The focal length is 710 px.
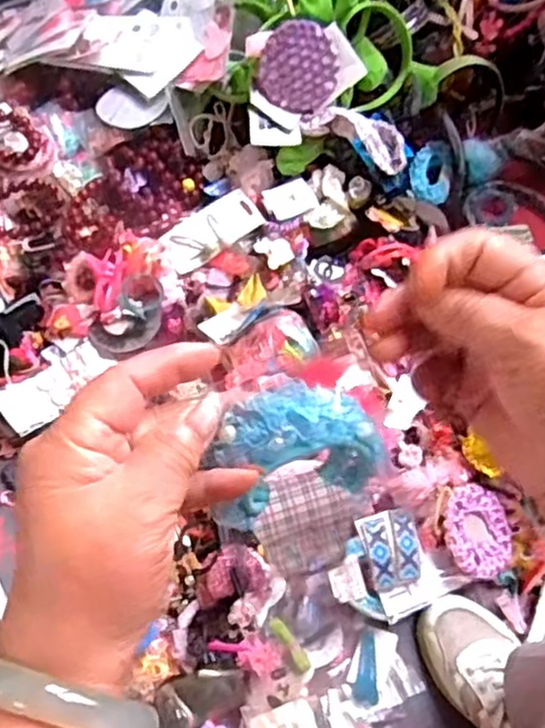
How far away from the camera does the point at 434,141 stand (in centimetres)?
100.1

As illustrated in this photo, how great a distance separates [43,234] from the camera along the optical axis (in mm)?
900

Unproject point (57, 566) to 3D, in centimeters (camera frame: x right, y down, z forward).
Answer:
(-7.1, 6.7, 22.9)

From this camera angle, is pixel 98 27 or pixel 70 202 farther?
pixel 98 27

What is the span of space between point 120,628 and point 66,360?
27.01 inches

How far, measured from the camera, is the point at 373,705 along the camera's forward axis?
0.712m

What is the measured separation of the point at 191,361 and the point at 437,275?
0.356 ft

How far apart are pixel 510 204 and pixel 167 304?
0.526m

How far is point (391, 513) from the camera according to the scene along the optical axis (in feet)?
2.516

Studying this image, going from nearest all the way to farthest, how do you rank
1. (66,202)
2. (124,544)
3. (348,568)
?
(124,544) → (348,568) → (66,202)

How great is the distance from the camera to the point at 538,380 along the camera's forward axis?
10.83 inches

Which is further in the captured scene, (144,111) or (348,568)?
(144,111)

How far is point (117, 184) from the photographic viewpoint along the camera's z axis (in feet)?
3.006

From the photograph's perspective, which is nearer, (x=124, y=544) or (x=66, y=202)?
(x=124, y=544)

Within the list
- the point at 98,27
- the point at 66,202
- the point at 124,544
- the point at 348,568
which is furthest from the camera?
the point at 98,27

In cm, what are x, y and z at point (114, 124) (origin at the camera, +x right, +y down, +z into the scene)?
(-20.3, -30.5, 93.1)

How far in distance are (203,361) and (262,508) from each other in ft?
0.230

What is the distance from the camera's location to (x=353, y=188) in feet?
3.133

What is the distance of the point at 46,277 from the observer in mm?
911

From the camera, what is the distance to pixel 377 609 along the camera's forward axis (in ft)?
2.407

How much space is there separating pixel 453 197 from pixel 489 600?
0.534 m

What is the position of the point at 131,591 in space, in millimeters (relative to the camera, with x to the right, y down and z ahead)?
(-47, 76, 232)

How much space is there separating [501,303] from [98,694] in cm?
21.1
